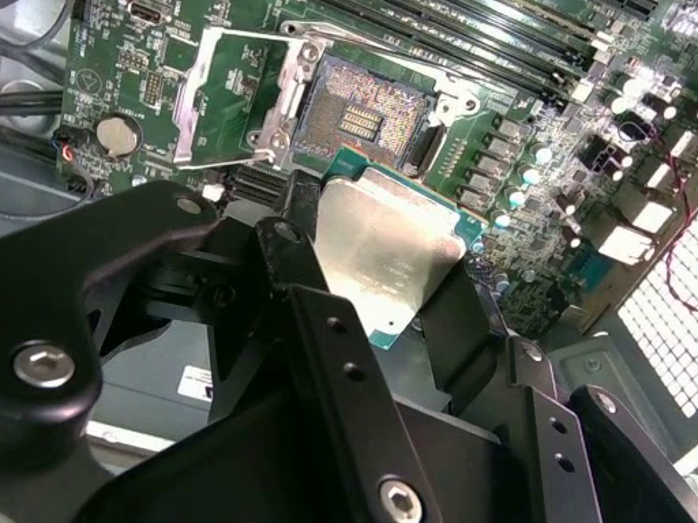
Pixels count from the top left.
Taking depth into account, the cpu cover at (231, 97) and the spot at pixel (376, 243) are 16.0 cm apart.
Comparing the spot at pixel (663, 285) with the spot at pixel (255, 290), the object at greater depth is the spot at pixel (663, 285).
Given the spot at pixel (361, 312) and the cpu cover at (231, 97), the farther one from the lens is the cpu cover at (231, 97).
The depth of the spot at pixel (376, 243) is 14.3 cm.
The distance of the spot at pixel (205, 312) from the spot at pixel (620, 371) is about 23.1 cm.
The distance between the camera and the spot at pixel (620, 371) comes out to 26.6 cm.
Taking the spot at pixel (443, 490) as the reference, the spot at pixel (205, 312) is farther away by 3.1 cm.
